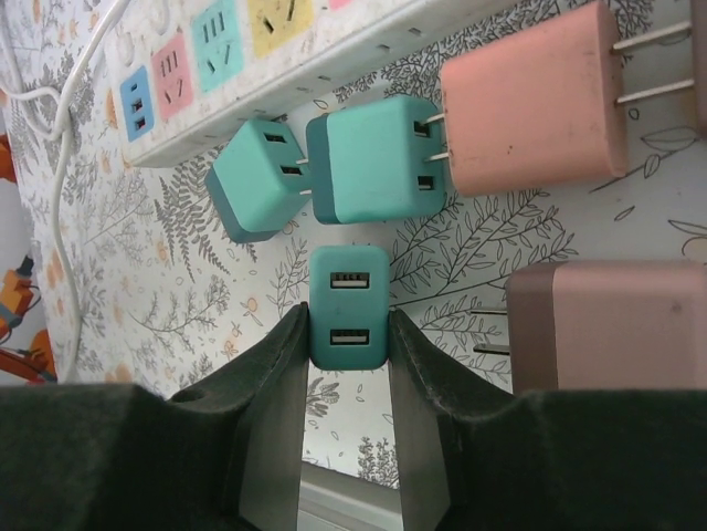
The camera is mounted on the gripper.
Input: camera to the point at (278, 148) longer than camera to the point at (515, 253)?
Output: yes
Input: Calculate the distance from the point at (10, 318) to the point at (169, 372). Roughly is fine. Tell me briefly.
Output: The distance of the point at (10, 318) from the point at (169, 372) is about 0.41 m.
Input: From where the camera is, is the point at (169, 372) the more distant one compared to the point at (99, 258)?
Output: no
